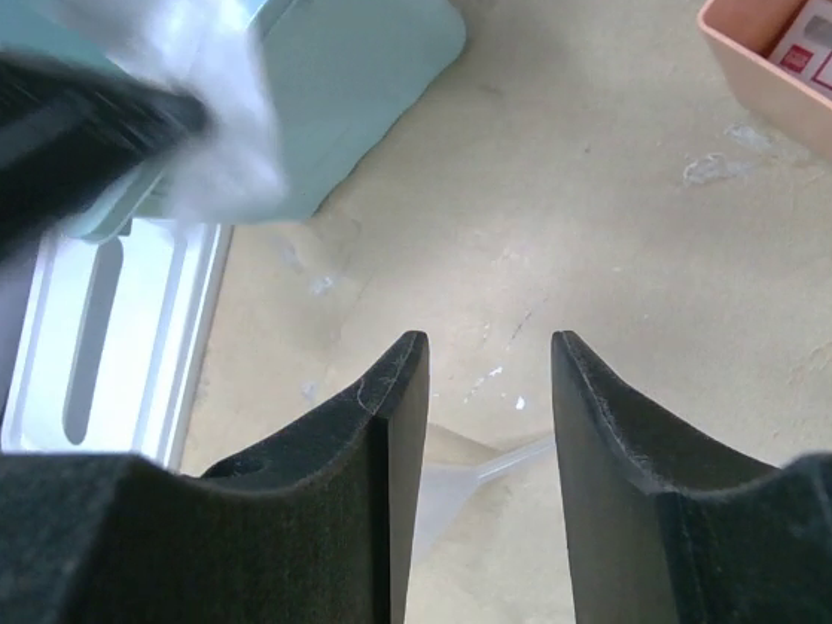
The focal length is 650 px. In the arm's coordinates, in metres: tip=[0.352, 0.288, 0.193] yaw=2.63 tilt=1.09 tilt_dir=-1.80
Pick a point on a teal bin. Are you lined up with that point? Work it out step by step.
Teal bin: at (354, 17)
Spot straight below the gripper: (675, 350)
Gap right in the image ≈ -0.112 m
Gap up in the image ≈ 0.148 m
Image right, in the arm's axes = (cos(yaw), sin(yaw)) = (cos(2.63), sin(2.63)) = (-0.872, 0.490)
Image up, in the arm's axes = (-sin(yaw), cos(yaw)) = (-0.490, -0.872)
Move = gap right · image right + gap up · image up = -0.112 · (-0.872, 0.490) + 0.148 · (-0.490, -0.872) = (0.025, -0.184) m
Goal = tip + move = (0.352, 0.288) + (0.025, -0.184) = (0.377, 0.104) m
Length of the move = √(0.025² + (-0.184)²) = 0.186 m
Lined up (within 0.02 m)? 0.186 ≥ 0.02, so no
